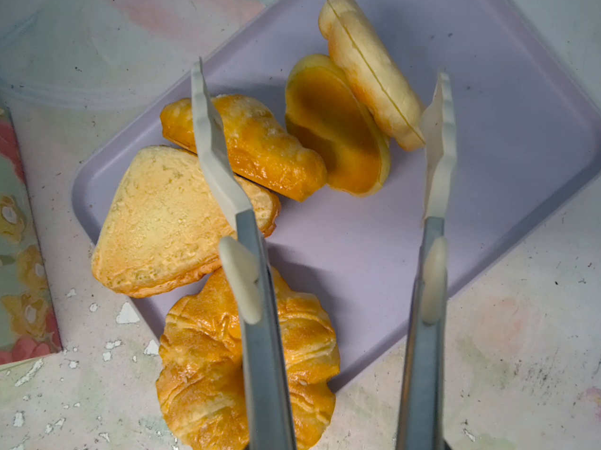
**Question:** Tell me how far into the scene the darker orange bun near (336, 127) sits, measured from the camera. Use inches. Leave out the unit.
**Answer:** 8.6

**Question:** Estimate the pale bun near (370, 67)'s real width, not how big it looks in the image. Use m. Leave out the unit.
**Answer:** 0.026

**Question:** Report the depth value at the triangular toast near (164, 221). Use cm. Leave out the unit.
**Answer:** 22.5

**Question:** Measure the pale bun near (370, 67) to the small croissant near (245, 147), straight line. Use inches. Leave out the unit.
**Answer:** 3.4

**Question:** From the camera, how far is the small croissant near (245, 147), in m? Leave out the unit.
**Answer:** 0.201

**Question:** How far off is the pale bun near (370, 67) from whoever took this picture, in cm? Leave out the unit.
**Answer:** 17.5

